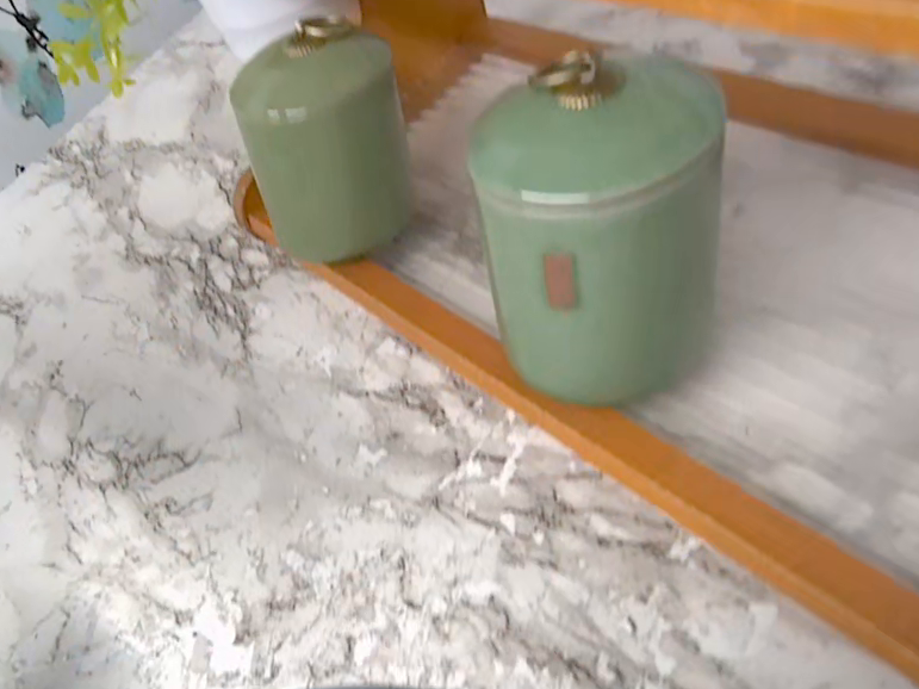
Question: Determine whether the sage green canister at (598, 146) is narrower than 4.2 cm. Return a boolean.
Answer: false

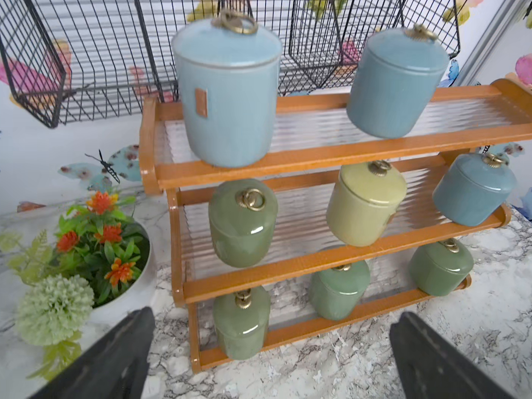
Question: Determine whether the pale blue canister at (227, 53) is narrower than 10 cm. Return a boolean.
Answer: true

